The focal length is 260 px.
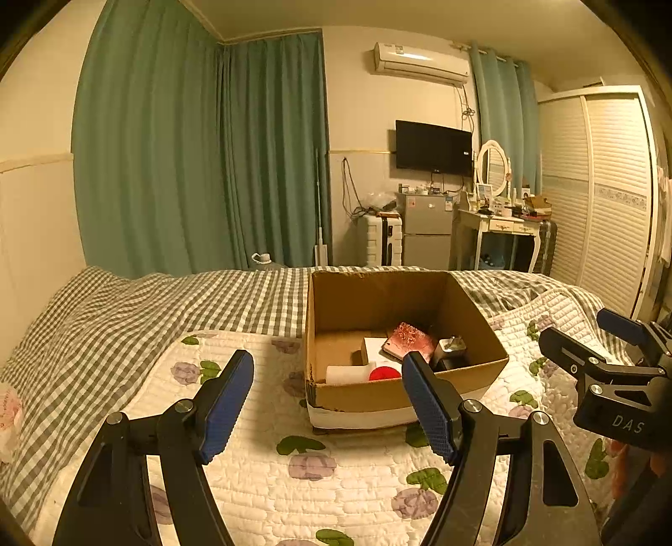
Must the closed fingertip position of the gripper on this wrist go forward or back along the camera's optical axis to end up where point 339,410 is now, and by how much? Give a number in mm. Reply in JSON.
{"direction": "forward", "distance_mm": 92}

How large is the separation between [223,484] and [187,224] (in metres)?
1.591

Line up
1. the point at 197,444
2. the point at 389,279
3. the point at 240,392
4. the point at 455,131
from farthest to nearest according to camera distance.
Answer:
the point at 455,131 → the point at 389,279 → the point at 240,392 → the point at 197,444

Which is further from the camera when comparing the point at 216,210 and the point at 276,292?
the point at 216,210

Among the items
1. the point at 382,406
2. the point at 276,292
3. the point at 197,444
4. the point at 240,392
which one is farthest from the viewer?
the point at 276,292

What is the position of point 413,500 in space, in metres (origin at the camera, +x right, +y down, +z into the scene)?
(0.087, 0.213, 0.182)

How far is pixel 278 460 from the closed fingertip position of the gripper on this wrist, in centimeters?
18.1

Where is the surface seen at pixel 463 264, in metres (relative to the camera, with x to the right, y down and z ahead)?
(1.240, -0.206, 2.098)

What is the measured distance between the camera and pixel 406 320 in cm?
40.7

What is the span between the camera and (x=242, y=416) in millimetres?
268

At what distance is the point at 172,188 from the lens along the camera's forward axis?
122.6 cm

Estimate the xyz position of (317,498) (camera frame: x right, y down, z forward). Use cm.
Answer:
(-0.9, 20.3, 18.8)

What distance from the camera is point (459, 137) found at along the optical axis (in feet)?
5.739

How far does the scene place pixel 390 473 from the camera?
0.217 metres

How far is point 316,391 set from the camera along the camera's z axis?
0.207m

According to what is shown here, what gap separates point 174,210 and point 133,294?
97.4 centimetres

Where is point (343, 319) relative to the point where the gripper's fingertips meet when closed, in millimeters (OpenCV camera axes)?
(26, 14, 266)

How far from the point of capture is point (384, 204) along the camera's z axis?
171.5 centimetres

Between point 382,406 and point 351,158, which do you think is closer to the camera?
point 382,406

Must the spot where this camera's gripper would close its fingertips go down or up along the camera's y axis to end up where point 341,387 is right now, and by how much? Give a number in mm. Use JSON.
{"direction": "down", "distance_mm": 49}

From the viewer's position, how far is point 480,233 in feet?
5.545

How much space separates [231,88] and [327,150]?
1092mm

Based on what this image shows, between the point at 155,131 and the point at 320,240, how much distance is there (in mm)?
1600

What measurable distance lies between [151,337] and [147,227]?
3.356ft

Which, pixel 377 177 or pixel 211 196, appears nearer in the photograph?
pixel 211 196

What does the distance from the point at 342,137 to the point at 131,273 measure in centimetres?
183.5

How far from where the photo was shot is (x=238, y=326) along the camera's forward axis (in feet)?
1.322
